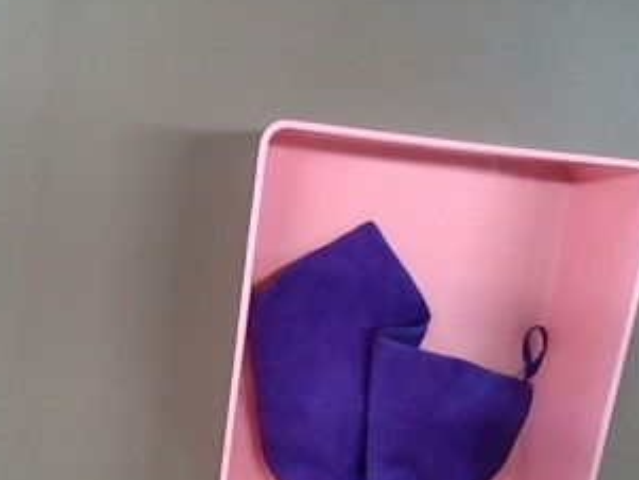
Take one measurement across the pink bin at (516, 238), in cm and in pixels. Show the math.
Physical size ≈ 25.3 cm
Opposite edges: (233, 363), (611, 408)
Size in pixels = sqrt((611 - 233)^2 + (408 - 363)^2) = 381 px
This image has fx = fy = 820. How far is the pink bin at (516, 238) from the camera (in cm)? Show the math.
Distance = focal length * physical size / size in pixels = 820 * 25.3 / 381 = 54.5 cm
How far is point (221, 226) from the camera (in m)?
0.579
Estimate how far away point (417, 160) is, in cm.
56.9
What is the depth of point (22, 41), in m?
0.545
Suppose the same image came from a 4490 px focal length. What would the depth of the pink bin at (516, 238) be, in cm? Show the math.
Distance = focal length * physical size / size in pixels = 4490 * 25.3 / 381 = 298.2 cm
